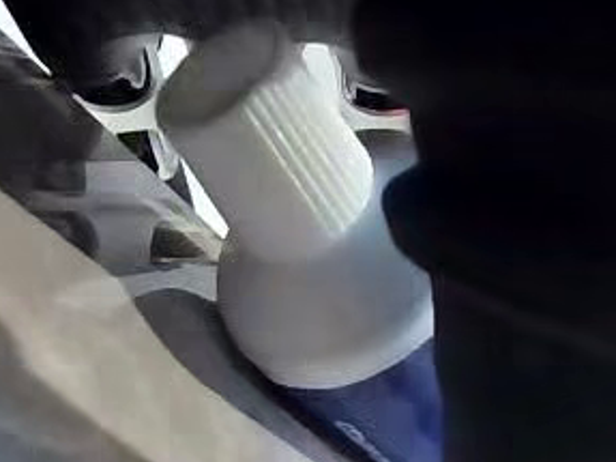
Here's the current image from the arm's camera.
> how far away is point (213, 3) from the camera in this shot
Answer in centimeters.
8.7 centimetres
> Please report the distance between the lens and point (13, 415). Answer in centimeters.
8.0 centimetres
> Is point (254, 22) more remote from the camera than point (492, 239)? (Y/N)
Y
